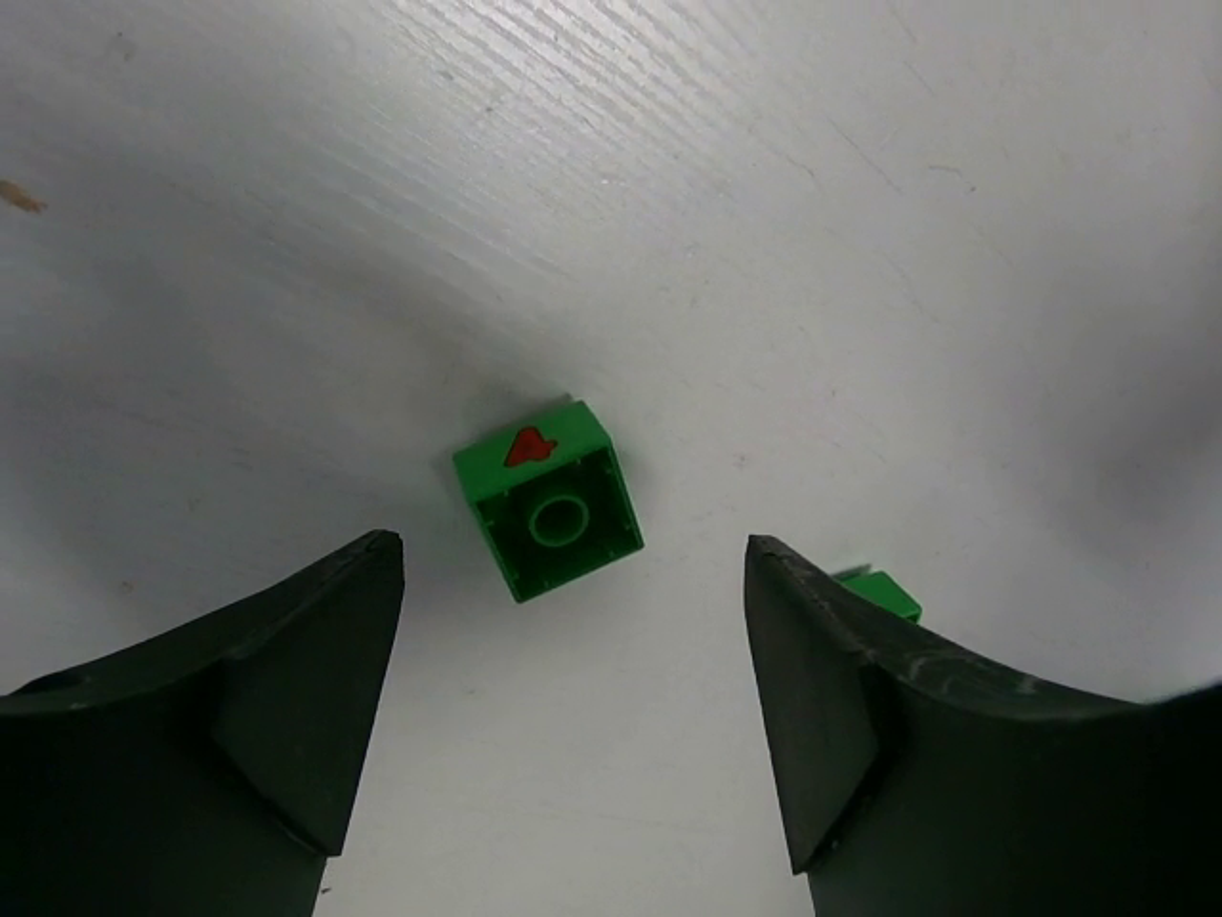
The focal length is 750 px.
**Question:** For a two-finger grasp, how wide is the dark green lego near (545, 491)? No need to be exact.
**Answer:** 3 cm

